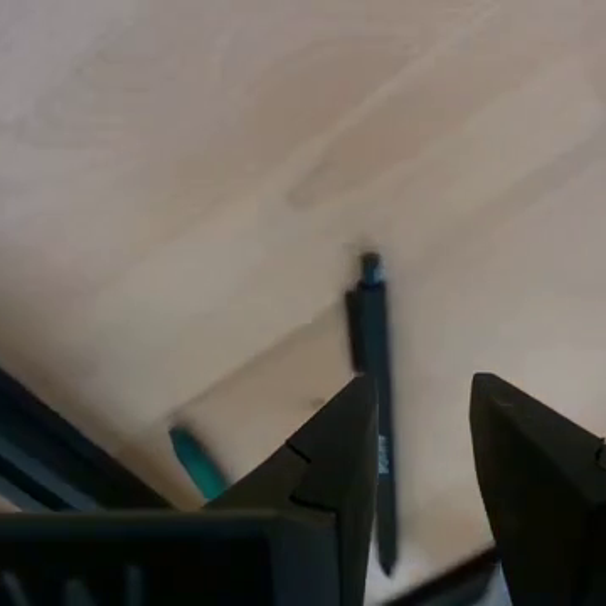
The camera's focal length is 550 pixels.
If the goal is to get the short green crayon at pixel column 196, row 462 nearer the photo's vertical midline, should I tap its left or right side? left
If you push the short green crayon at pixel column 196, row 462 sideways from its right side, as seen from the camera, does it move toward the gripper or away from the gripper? away from the gripper
